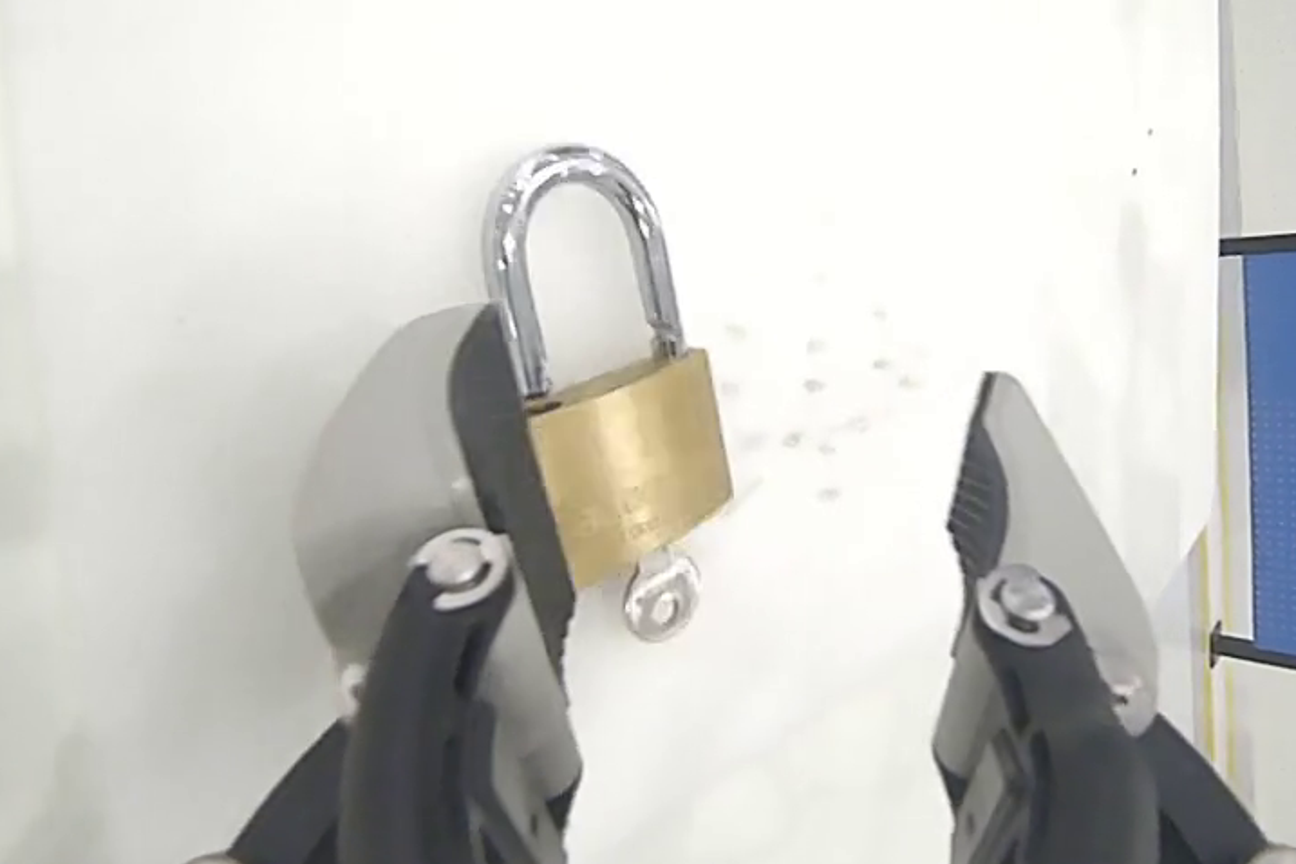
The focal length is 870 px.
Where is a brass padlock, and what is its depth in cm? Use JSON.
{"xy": [633, 449], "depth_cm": 14.8}
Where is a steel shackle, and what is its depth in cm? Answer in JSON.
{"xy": [544, 170], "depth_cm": 14.8}
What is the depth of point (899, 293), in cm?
24.8
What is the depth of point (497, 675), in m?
0.083
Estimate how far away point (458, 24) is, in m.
0.139
